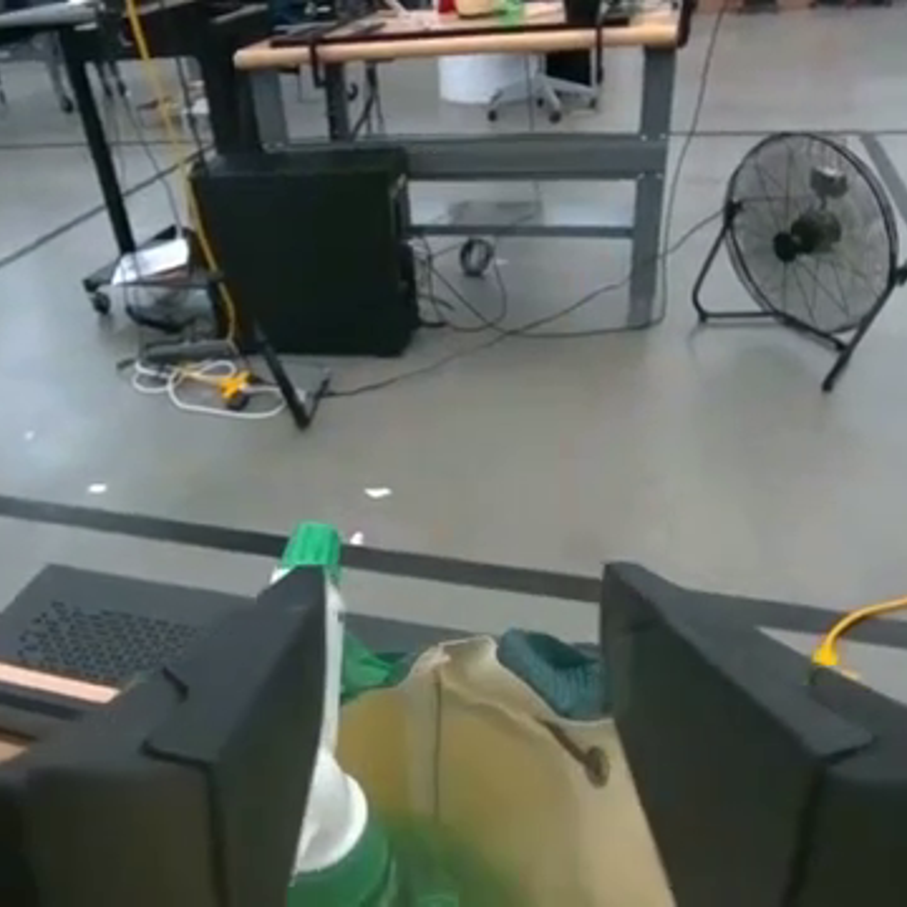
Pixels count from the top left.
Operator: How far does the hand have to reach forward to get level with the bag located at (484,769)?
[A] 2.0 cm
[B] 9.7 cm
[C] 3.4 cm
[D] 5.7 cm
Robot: [D] 5.7 cm
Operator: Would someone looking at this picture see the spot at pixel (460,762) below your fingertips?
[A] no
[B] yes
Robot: [B] yes
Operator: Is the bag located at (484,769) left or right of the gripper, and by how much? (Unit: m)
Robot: 0.011 m to the right
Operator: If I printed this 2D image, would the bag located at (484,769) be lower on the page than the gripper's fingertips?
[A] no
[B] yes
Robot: [B] yes
